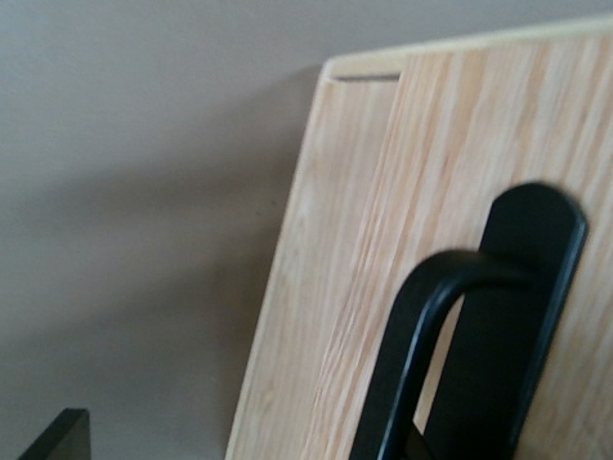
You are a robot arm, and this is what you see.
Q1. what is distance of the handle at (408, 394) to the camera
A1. 126 millimeters

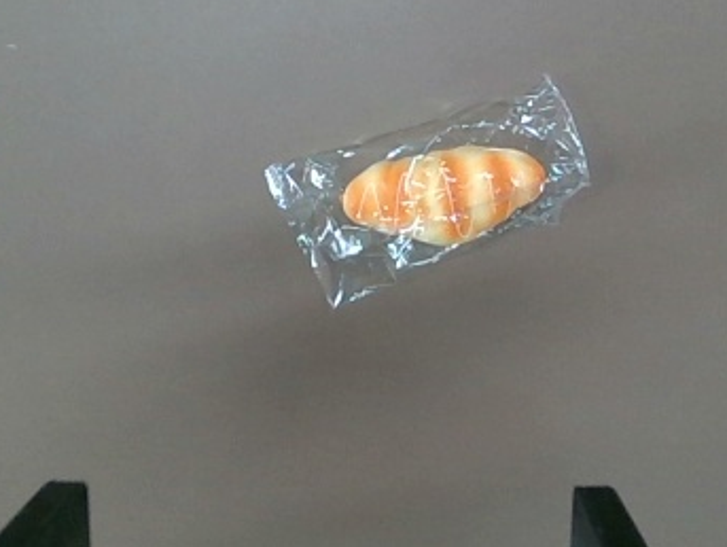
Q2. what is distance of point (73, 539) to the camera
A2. 150 millimeters

